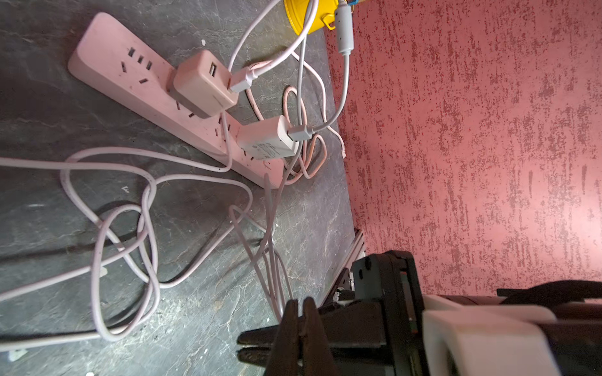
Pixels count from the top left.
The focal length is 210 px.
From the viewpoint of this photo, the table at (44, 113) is 14 cm away.
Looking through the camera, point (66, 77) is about 15 cm away.
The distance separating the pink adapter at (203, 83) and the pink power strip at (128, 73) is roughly 5 cm.
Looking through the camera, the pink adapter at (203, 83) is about 17 cm away.
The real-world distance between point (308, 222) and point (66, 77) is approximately 37 cm.
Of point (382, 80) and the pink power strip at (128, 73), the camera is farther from point (382, 80).
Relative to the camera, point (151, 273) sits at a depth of 18 cm.
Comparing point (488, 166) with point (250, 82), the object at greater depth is point (488, 166).
